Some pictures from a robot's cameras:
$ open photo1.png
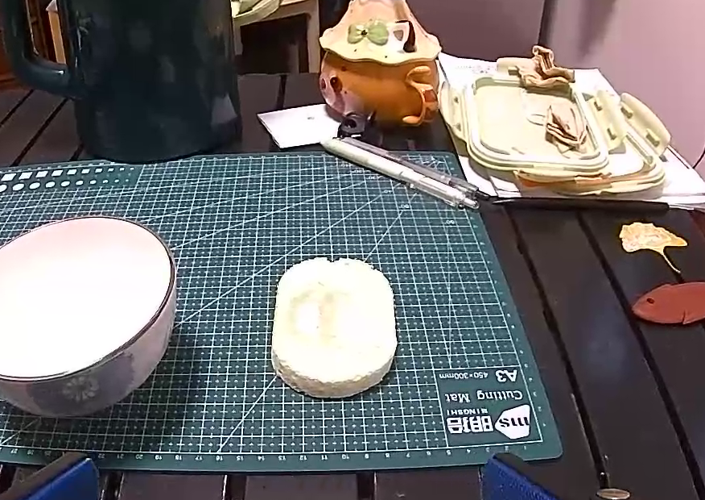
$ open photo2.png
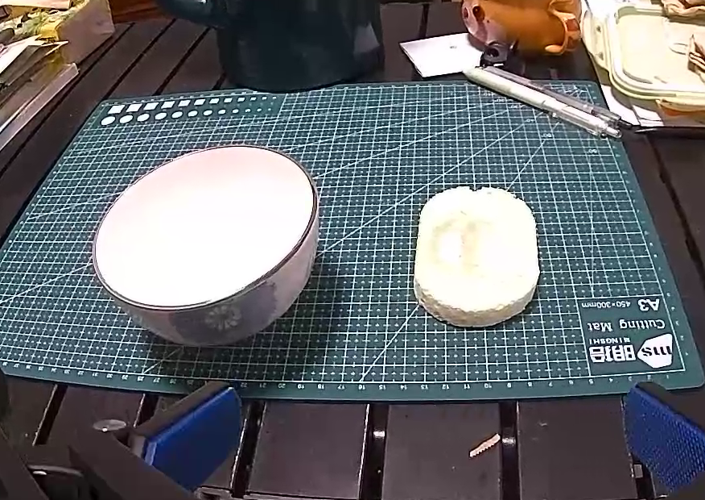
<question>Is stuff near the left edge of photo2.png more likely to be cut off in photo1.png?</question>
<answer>yes</answer>
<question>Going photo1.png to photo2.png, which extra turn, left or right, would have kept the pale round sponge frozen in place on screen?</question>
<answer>right</answer>
